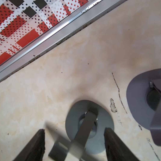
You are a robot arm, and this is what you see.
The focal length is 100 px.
Prompt: How far forward along the gripper's axis does the empty grey stand @ 72,120 sit relative to the gripper's fingertips?
A. 7.7 centimetres
B. 13.0 centimetres
Response: A

Prompt: What's the lateral misalignment of the empty grey stand @ 72,120 relative to the jaws, in cm?
Response: Left 0.2 centimetres

